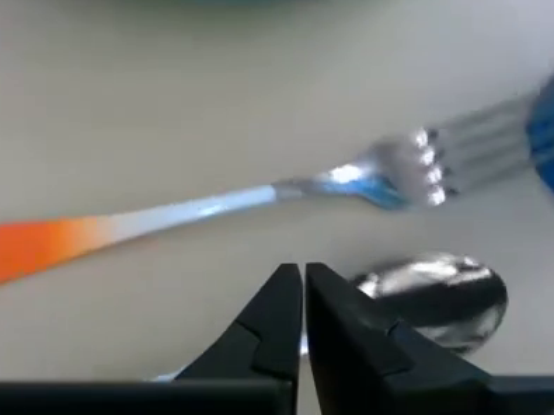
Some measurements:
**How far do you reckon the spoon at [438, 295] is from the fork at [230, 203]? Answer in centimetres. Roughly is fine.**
7

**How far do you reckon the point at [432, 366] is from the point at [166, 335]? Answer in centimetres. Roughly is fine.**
9

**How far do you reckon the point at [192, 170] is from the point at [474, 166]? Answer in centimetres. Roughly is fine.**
10

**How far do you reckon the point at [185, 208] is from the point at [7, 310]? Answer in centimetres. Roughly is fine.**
6

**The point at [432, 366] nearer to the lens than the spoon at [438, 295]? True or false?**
true

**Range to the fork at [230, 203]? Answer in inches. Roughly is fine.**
6

